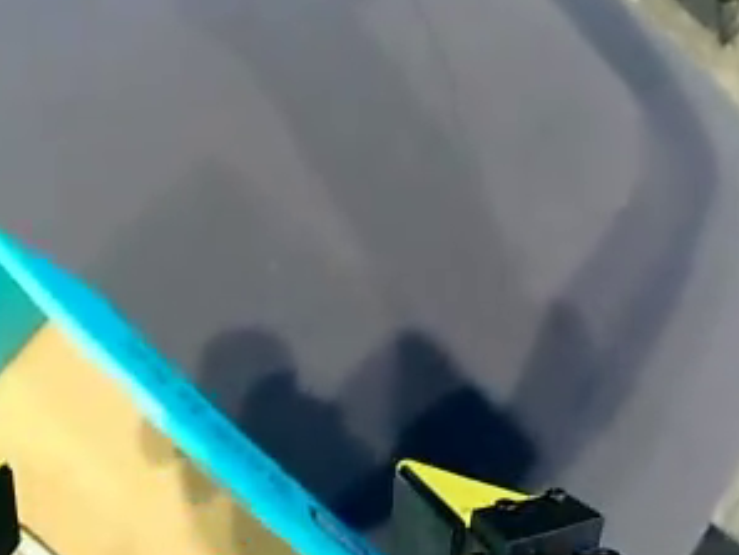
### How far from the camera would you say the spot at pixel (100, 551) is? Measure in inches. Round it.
12 inches

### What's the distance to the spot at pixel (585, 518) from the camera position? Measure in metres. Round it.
0.08 metres

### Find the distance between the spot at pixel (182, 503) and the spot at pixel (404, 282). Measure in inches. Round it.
9 inches

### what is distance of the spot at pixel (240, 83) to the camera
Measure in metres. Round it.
0.41 metres

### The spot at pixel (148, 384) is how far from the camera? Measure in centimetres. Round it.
23 centimetres

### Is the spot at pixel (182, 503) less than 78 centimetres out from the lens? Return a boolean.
True

